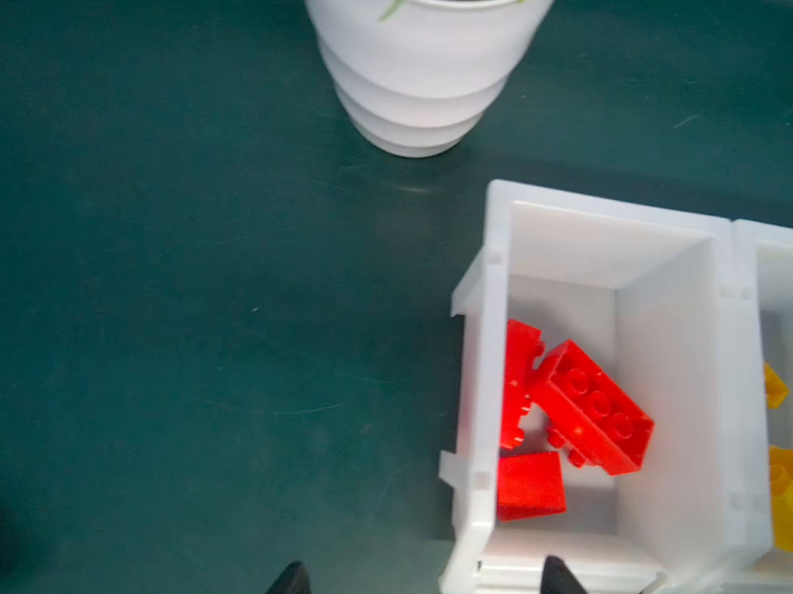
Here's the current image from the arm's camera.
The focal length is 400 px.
[INFO] claw tip to the white flower pot at pixel <417, 77> distance: 19 cm
